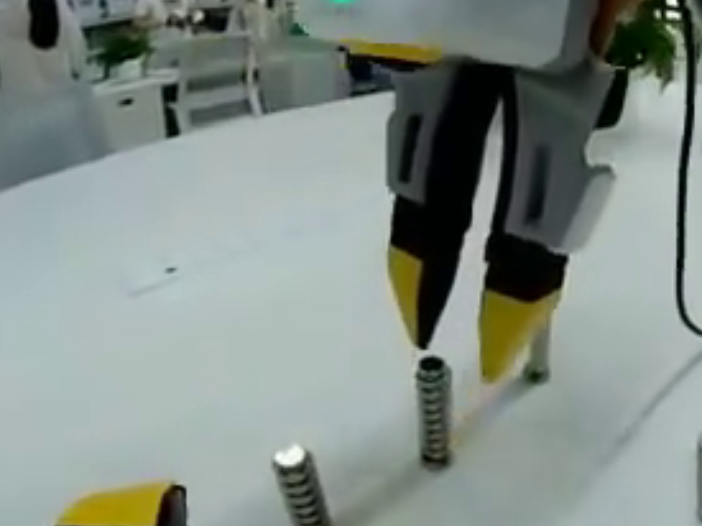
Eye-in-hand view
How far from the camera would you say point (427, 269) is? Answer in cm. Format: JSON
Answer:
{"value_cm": 21.1}
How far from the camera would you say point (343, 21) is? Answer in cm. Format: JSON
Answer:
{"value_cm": 12.4}
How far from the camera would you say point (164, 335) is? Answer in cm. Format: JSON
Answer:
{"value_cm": 37.4}
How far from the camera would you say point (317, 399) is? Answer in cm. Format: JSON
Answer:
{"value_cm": 29.8}
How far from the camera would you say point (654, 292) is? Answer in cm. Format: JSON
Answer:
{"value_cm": 35.7}
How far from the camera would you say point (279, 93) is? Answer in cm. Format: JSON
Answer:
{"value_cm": 284.4}
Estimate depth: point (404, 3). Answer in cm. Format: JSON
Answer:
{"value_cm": 11.1}
